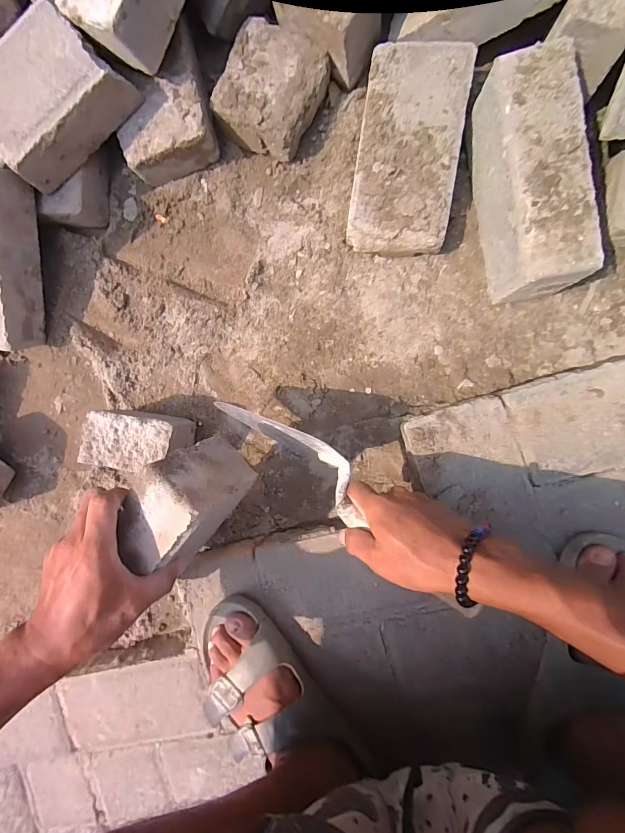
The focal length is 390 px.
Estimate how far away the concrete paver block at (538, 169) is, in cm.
39.4
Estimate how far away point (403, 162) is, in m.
0.406
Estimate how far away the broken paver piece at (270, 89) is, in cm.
46.5
